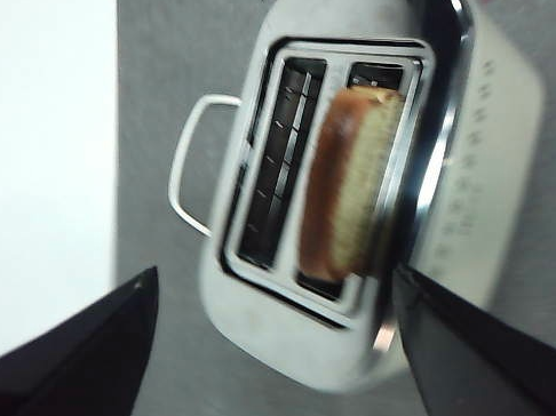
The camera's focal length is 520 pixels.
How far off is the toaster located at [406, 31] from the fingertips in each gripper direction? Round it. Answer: 7 centimetres right; 5 centimetres up; 20 centimetres forward.
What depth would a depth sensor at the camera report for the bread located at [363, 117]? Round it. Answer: 27 centimetres.
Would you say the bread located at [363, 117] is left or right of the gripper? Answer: Right.
